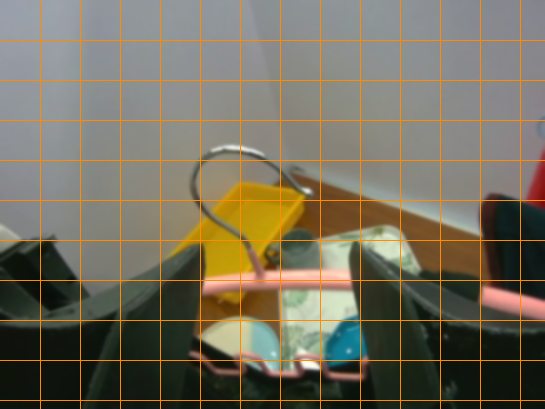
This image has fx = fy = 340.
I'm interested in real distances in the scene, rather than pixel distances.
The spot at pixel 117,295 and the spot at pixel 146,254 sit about 895 mm from each other.
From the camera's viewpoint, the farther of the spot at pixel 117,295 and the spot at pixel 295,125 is the spot at pixel 295,125.
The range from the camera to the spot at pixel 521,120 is 595 mm.
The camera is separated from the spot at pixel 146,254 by 916 mm.
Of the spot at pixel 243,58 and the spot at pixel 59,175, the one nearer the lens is the spot at pixel 59,175.
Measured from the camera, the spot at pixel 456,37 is 592 mm away.
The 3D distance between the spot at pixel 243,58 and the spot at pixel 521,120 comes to 684 mm.
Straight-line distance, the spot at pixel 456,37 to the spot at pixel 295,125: 538 mm.
